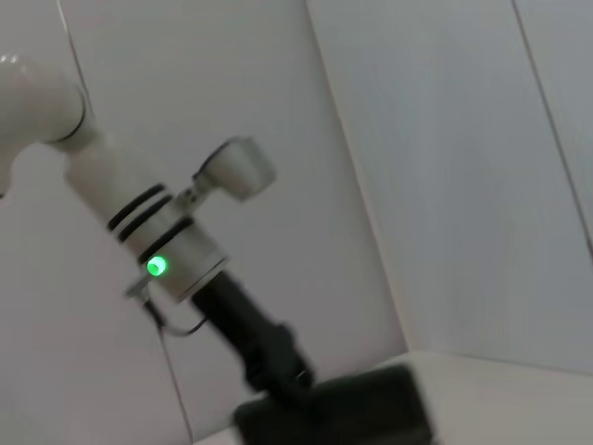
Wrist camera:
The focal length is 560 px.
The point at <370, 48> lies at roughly 799 millimeters from the camera.
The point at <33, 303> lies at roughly 753 millimeters from the camera.
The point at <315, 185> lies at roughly 901 millimeters from the camera.
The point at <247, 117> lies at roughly 864 millimeters from the camera.
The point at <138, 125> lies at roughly 807 millimeters from the camera.
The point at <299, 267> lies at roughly 889 millimeters from the camera.
